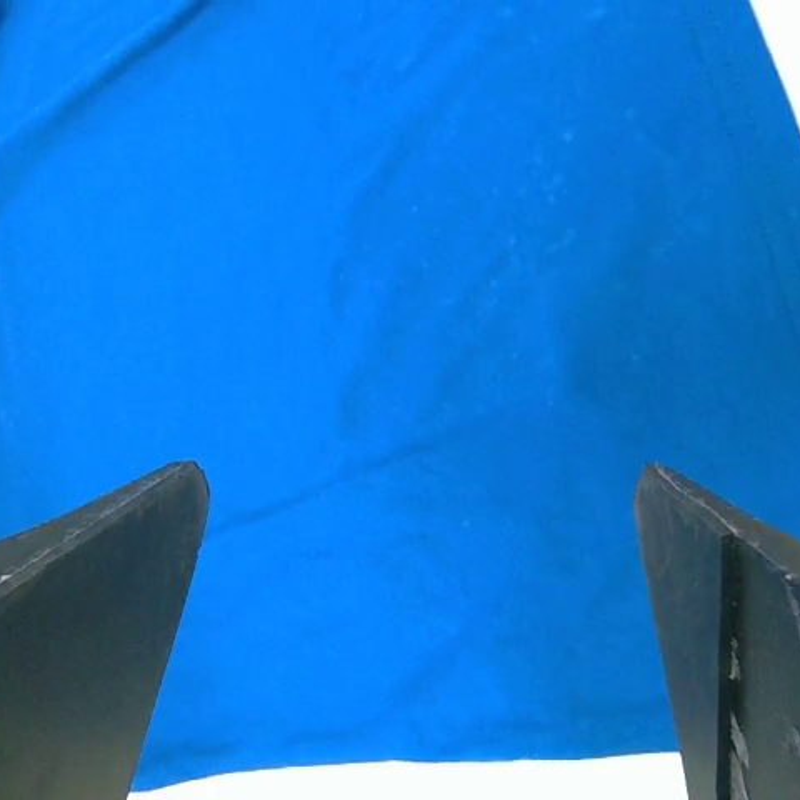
(1) what sideways move puts the gripper in line with the blue cloth located at x=375, y=250?
Solution: 0.02 m left
(2) How far does the hand need to go straight ahead to be even with the blue cloth located at x=375, y=250?
Solution: 0.15 m
